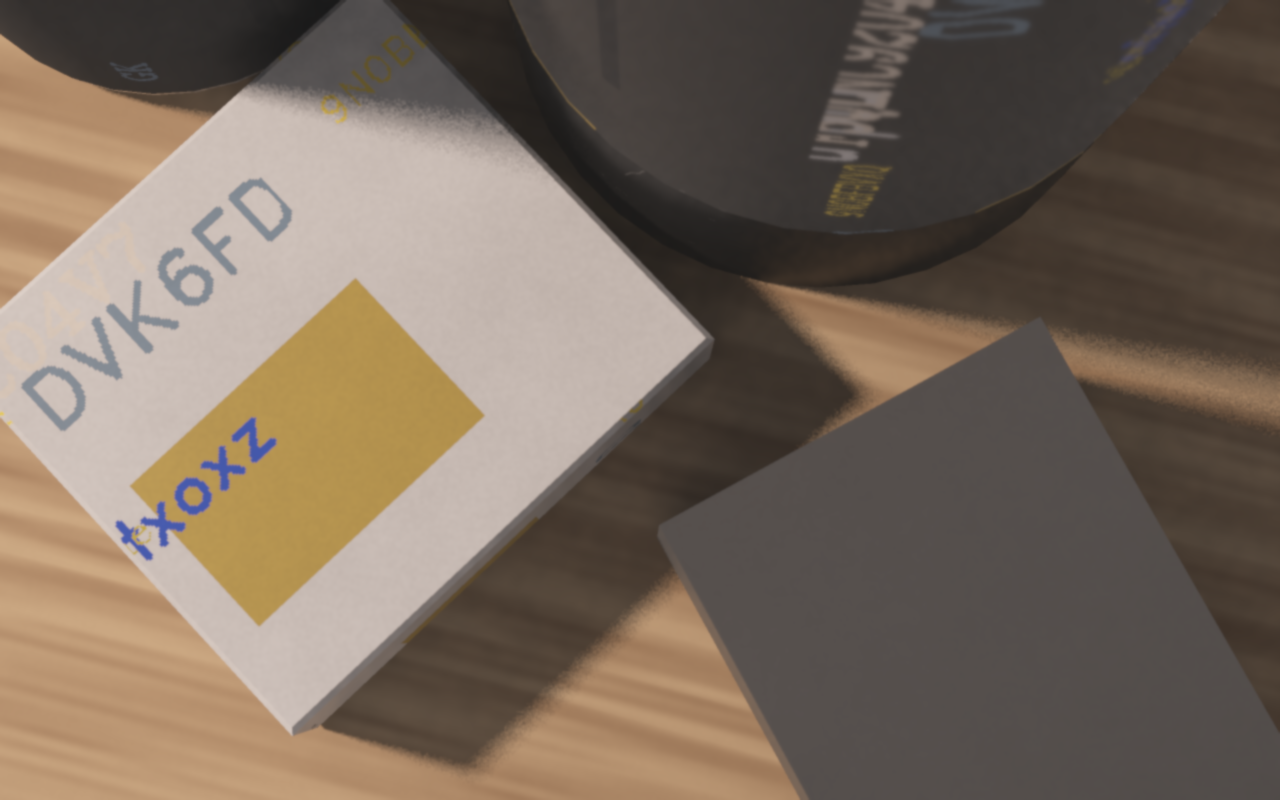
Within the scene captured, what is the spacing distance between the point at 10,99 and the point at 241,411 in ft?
0.209

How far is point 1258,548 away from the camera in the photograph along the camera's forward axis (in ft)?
0.914

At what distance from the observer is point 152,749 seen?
276mm

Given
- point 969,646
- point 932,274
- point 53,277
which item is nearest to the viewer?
point 969,646

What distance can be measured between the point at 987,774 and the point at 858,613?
0.95 inches

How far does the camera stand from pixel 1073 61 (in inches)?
6.86

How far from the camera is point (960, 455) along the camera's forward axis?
243 mm

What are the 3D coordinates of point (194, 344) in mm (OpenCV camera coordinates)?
(-57, -7, 260)

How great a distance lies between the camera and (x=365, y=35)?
10.42 inches

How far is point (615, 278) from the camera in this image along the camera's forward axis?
0.857 feet

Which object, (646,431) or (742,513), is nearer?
(742,513)

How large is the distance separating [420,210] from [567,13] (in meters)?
0.064

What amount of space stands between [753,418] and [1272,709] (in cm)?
8.1

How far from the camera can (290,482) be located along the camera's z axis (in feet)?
0.848

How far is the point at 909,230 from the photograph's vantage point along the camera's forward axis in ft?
0.801

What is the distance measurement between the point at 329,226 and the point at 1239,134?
12.8cm

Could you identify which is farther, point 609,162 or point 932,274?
point 932,274

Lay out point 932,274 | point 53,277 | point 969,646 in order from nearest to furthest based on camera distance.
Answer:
point 969,646, point 53,277, point 932,274

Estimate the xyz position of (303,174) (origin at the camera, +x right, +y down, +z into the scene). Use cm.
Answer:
(-4.4, -2.9, 26.3)

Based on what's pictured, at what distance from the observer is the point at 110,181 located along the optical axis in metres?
0.284

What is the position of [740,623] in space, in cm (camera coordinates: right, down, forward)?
(1.2, 2.7, 24.0)

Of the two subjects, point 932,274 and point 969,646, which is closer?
point 969,646
